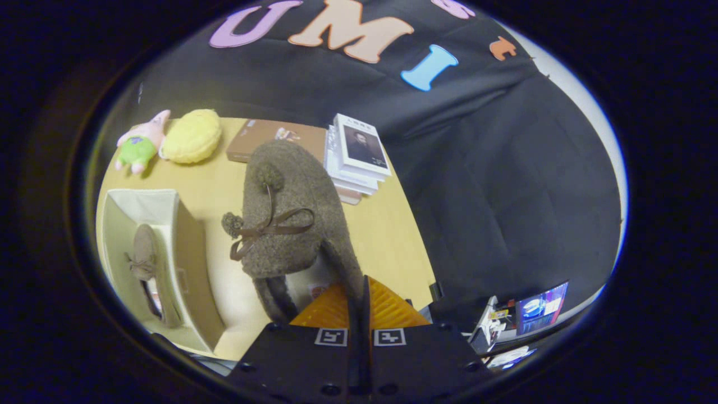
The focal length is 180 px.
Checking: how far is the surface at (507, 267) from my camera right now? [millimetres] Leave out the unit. 662
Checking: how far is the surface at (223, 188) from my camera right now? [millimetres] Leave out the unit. 363
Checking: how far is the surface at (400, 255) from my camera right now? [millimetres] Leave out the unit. 544
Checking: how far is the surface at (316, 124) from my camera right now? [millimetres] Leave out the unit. 782
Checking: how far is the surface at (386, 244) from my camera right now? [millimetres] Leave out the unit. 540
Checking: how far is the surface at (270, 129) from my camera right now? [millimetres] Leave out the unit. 472
